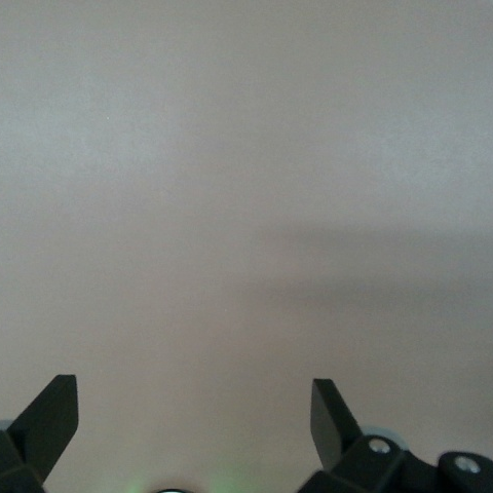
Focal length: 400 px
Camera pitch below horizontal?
80°
